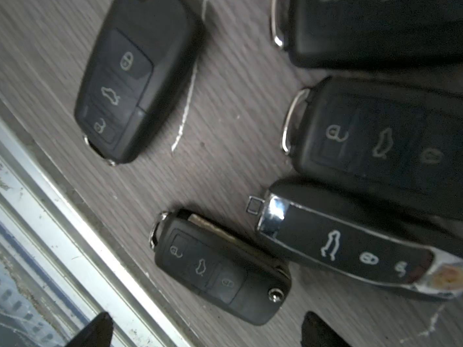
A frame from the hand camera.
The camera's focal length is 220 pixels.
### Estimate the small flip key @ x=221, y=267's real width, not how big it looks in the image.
3.2 cm.

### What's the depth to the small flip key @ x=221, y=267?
9.4 cm.

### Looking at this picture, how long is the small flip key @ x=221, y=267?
6.7 cm.

